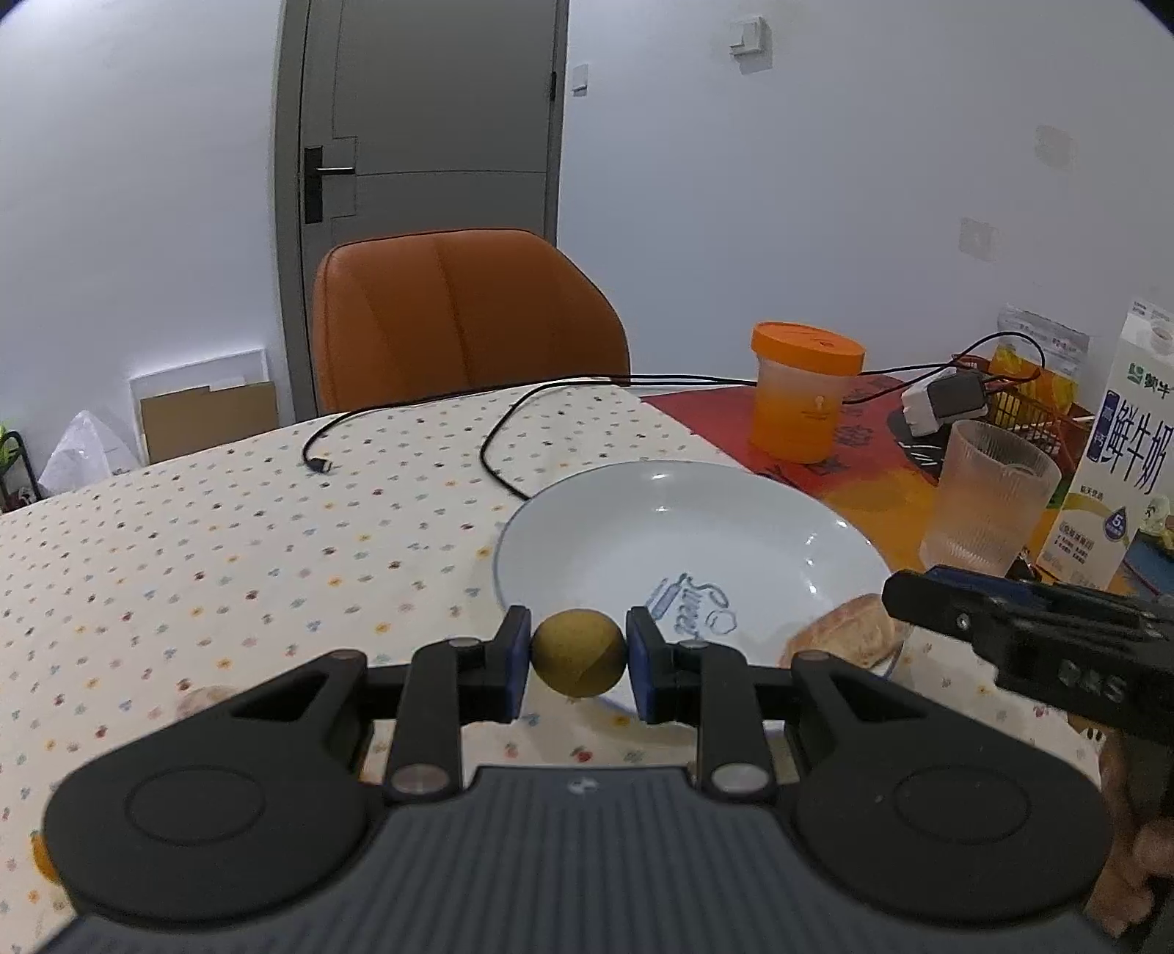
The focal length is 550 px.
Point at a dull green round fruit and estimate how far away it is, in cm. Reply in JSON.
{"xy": [577, 647], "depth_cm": 12.8}
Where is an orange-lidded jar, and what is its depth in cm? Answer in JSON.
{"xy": [808, 365], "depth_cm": 40.9}
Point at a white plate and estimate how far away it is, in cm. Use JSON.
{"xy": [735, 558], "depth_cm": 32.0}
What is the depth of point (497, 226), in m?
1.571
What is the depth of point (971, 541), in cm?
28.8
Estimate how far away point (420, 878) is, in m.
0.042
